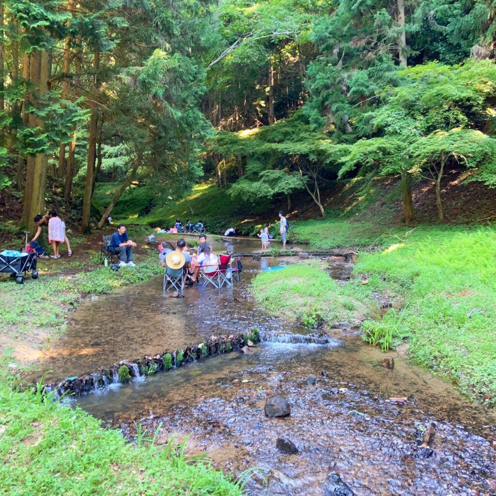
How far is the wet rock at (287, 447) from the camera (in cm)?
344.7
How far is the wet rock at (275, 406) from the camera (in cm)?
399.8
